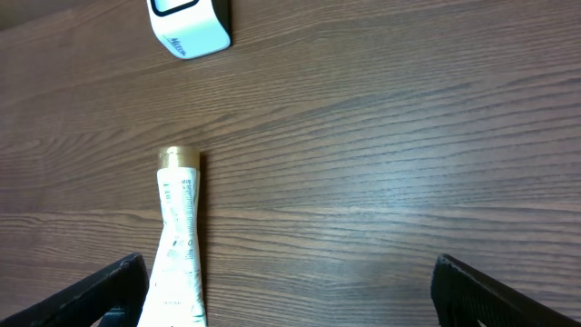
**Question:** Depth to the white tube located at column 174, row 301, please. Reply in plain English.
**Answer:** It's 12.2 inches away.

**Question:** how far to the white scanner located at column 191, row 25 from the fingertips
Reply in plain English.
**Answer:** I estimate 13.7 inches.

**Question:** To point directly at the white tube located at column 174, row 301, which way does the arm need to shift in the wrist camera view, upward or downward? Reply in plain English.
**Answer:** It's down.

**Question:** how far left-right is the white tube located at column 174, row 301 relative to the hand
Reply in plain English.
**Answer:** Looks like 4.7 inches to the left.

